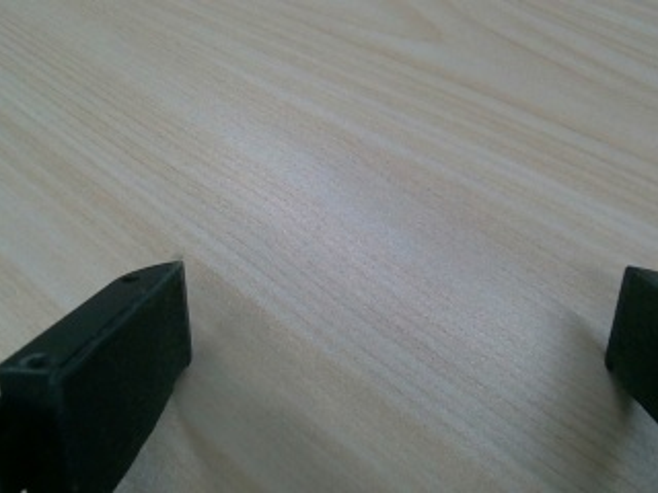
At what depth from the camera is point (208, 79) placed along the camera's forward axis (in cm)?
14.0

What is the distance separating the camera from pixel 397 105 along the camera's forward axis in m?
0.131

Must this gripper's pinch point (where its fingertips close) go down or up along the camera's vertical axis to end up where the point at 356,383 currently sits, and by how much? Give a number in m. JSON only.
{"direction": "down", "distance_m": 0.023}

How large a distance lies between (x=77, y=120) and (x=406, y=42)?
0.340 ft

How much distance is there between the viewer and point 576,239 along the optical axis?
109 mm

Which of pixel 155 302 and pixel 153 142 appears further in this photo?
pixel 153 142

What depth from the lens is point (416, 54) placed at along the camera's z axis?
141mm

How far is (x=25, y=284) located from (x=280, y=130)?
0.246ft

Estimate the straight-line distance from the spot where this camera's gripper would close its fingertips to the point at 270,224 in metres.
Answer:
0.032

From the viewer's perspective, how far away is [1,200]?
122 millimetres

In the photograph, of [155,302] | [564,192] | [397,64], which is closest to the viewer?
[155,302]

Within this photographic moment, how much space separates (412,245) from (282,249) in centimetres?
3.2

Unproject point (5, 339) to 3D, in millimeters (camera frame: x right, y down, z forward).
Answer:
(-73, 21, 105)

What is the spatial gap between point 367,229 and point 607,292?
0.059m

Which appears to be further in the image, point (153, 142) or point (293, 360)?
point (153, 142)

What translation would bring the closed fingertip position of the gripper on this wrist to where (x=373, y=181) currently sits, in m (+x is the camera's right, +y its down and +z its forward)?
(-0.003, -0.024, 0.008)

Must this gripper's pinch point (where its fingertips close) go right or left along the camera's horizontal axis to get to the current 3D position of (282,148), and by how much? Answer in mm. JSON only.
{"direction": "left", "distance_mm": 28}

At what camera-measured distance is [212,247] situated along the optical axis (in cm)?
11.3

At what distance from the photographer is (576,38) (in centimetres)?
14.2

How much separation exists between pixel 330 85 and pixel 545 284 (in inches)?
3.32

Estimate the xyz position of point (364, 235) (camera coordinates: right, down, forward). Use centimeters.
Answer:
(0.9, -0.3, 11.2)

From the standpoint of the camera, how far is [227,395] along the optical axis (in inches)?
3.79

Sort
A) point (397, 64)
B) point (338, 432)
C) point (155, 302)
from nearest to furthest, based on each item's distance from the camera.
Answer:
point (155, 302), point (338, 432), point (397, 64)

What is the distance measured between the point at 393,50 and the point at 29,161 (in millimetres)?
112

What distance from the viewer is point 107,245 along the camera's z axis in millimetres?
115

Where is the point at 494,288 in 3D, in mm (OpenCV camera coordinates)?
(39, 10, 104)

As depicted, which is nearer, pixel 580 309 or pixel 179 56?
pixel 580 309
